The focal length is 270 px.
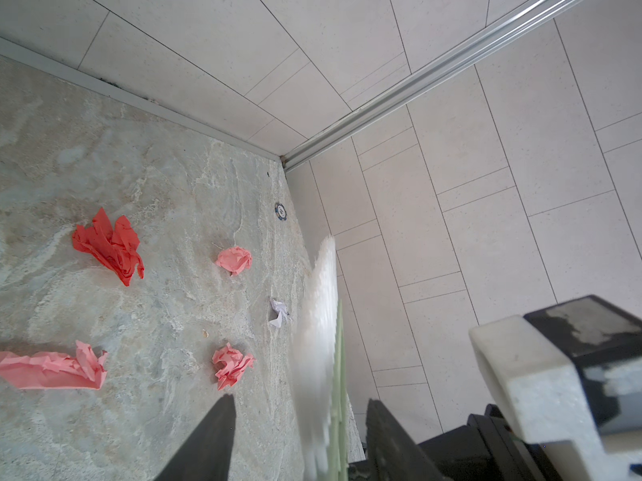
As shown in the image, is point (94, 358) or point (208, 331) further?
point (208, 331)

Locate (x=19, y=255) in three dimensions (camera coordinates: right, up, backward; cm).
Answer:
(-25.8, -1.1, -20.9)

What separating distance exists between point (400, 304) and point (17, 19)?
0.726m

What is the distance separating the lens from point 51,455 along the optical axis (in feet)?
0.612

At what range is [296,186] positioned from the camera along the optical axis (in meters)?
0.769

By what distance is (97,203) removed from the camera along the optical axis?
0.277 meters

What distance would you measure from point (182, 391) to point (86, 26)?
0.401 m

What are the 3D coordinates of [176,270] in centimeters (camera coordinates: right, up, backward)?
(-18.8, -3.7, -33.4)

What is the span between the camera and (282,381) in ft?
1.438

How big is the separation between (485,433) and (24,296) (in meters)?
0.349

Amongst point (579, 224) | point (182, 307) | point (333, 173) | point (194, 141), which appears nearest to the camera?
point (182, 307)

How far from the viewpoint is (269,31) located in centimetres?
39.0

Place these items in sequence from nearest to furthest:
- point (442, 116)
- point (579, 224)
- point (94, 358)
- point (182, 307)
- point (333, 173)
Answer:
1. point (94, 358)
2. point (182, 307)
3. point (579, 224)
4. point (442, 116)
5. point (333, 173)

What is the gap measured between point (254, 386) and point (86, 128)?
37.4cm

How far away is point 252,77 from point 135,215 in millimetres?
286

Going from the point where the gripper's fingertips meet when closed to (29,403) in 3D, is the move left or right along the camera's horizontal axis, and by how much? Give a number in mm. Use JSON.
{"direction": "left", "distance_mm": 221}

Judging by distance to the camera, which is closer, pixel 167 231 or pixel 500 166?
pixel 167 231

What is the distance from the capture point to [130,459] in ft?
0.750

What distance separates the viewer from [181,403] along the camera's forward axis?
286 mm

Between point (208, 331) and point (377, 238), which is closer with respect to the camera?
point (208, 331)

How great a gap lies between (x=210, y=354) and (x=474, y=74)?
67.3 centimetres

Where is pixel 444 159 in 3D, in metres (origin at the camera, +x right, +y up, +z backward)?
(0.258, 0.157, -0.604)

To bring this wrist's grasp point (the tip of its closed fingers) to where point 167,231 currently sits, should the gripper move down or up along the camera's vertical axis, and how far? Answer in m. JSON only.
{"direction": "up", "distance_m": 0.067}

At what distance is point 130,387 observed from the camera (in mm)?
248

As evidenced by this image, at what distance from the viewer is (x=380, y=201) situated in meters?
0.667

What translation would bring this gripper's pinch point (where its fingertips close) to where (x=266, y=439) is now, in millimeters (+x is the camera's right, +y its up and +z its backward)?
(-72, -216, -282)

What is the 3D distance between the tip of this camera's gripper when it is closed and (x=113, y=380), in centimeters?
25.3
